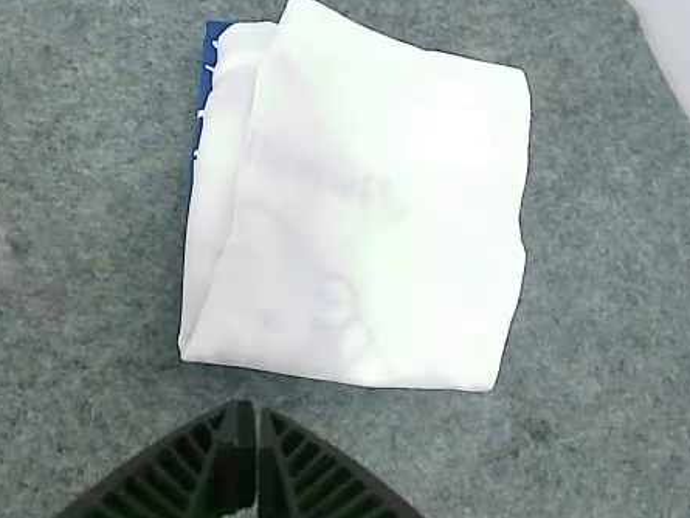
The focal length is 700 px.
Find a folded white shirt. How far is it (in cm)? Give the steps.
Position in the image: (366, 199)
Edges: (342, 383), (375, 32)
Size in pixels = sqrt((375 - 342)^2 + (383 - 32)^2) = 353 px
Actual size ≈ 15.9 cm
Distance from the camera = focal length * actual size / size in pixels = 700 * 15.9 / 353 = 31.5 cm
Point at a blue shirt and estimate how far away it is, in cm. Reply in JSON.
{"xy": [210, 56], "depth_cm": 34.4}
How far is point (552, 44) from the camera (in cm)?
41.0
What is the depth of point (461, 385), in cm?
30.9
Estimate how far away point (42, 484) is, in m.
0.301
